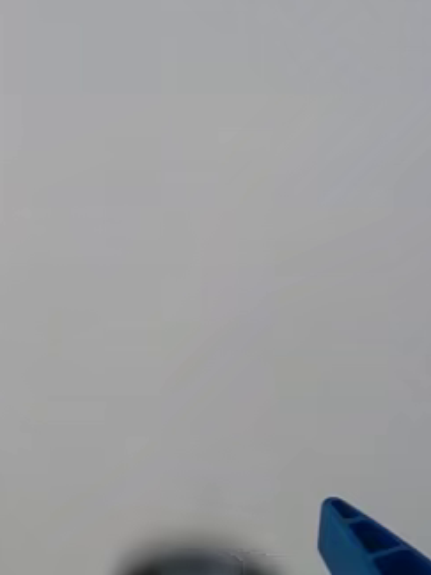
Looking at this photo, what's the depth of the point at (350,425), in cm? 17.8 centimeters
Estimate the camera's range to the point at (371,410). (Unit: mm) 174 millimeters
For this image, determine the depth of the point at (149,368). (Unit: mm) 208 millimeters
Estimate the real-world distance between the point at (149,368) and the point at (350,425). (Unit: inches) 2.4 inches
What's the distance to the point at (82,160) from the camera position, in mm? 201 millimeters
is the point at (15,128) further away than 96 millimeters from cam yes
